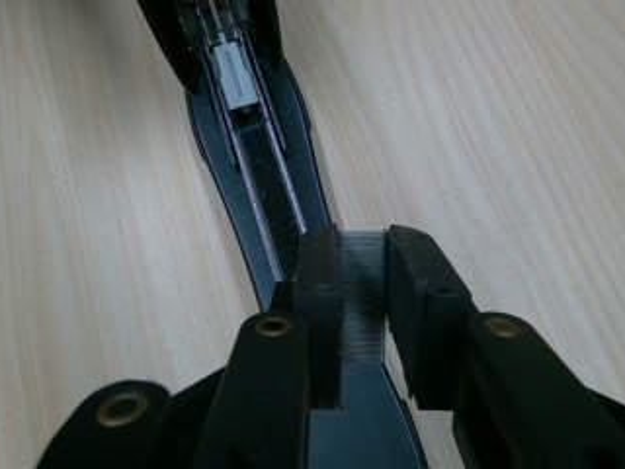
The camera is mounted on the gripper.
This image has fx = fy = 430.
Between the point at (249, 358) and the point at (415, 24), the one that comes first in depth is the point at (249, 358).
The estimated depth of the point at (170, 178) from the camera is twenty centimetres.
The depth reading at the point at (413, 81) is twenty-one centimetres.
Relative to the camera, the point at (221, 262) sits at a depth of twenty centimetres.
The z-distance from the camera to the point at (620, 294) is nineteen centimetres.
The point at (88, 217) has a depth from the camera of twenty centimetres.
